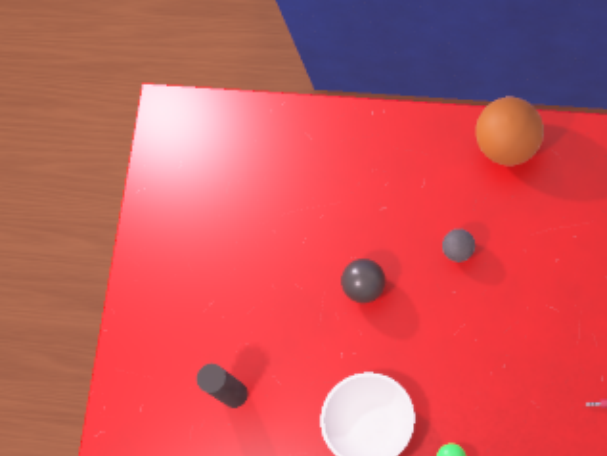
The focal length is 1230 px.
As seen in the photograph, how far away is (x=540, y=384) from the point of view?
1130 mm

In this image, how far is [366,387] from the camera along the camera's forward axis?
114.8 centimetres

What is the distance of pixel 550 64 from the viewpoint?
6.293ft

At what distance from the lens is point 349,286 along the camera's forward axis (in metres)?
1.152

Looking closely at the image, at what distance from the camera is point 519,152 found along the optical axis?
1.150 meters

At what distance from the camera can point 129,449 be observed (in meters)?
1.184

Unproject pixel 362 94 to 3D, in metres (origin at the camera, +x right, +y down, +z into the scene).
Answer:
(0.103, -0.228, 2.139)

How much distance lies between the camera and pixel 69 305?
2122 millimetres

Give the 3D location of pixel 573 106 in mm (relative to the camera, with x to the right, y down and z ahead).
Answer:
(454, -205, 2062)

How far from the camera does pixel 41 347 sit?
2109 mm

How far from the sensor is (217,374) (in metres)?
1.098

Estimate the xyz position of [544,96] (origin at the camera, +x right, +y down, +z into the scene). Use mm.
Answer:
(401, -218, 2041)
